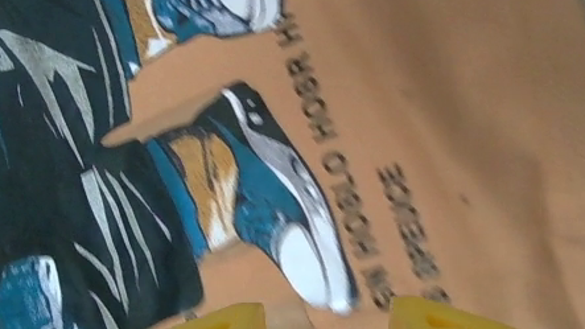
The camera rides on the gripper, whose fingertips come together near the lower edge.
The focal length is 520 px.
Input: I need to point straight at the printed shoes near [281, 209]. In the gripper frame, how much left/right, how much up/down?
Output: left by 1.4 cm, then down by 2.6 cm
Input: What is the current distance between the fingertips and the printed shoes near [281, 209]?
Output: 8.0 cm
